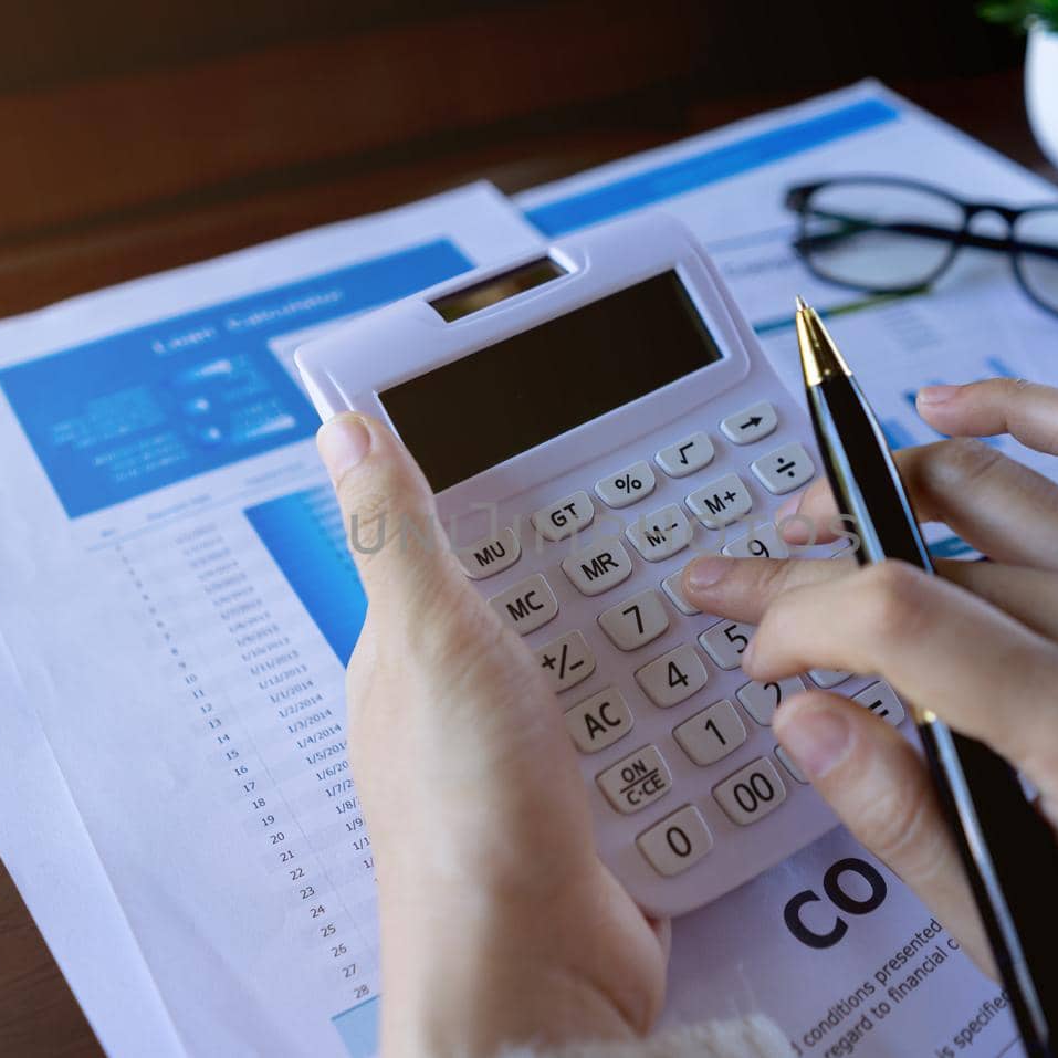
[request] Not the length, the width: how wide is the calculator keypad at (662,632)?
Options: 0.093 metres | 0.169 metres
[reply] 0.093 metres
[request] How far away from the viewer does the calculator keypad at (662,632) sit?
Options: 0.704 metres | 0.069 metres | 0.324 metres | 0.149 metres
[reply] 0.324 metres
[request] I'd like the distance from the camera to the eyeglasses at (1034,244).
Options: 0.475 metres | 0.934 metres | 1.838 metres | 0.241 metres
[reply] 0.475 metres
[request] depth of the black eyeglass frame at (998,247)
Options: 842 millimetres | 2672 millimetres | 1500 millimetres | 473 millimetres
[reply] 473 millimetres
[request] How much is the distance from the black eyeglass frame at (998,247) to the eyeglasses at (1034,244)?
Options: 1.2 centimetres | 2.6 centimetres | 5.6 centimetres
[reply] 1.2 centimetres
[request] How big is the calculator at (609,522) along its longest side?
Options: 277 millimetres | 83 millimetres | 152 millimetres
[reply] 152 millimetres
